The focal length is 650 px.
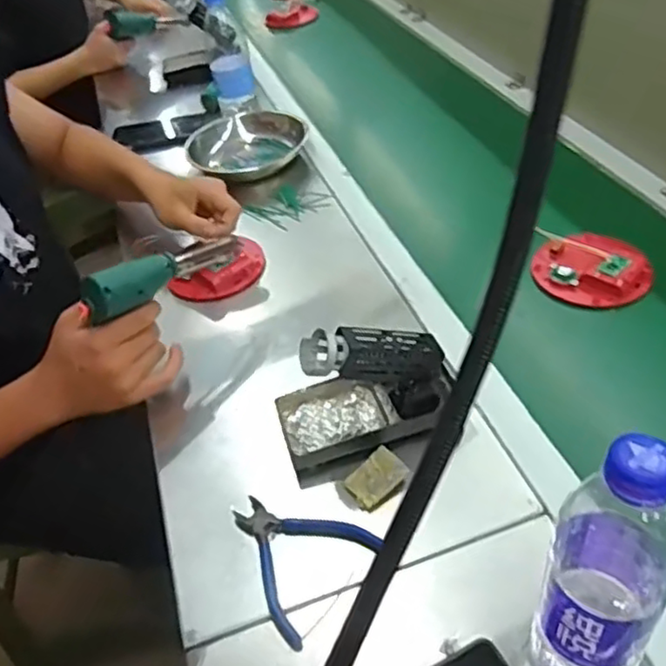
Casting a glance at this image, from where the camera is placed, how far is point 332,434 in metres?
0.591

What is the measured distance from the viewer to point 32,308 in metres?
0.816

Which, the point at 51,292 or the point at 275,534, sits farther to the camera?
the point at 51,292

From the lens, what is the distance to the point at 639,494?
29.6 cm

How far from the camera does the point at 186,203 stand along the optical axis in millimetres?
773

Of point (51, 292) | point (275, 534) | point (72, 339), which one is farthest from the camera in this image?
point (51, 292)

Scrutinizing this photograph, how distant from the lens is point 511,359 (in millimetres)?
1043

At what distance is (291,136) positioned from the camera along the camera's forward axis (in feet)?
3.449

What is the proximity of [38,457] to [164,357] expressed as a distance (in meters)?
0.345

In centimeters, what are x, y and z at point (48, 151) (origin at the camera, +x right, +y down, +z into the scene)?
(-41.7, -26.5, 94.5)

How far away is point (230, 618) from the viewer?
0.503 m

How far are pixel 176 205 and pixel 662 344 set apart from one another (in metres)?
0.669

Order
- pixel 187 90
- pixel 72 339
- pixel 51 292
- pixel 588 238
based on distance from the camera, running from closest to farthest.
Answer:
1. pixel 72 339
2. pixel 588 238
3. pixel 51 292
4. pixel 187 90

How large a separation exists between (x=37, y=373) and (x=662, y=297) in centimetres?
79.2

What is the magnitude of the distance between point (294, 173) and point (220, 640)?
0.699m

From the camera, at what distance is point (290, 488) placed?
59.0 cm

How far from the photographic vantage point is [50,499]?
0.908 m

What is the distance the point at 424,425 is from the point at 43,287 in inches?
21.18

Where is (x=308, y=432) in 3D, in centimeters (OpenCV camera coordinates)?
(-2.2, 9.0, 59.7)

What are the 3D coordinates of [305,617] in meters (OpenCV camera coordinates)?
(-0.021, 0.214, 0.495)

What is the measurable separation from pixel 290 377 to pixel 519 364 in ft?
1.631

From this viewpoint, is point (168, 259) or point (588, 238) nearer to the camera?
point (168, 259)

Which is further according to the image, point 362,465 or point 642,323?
point 642,323
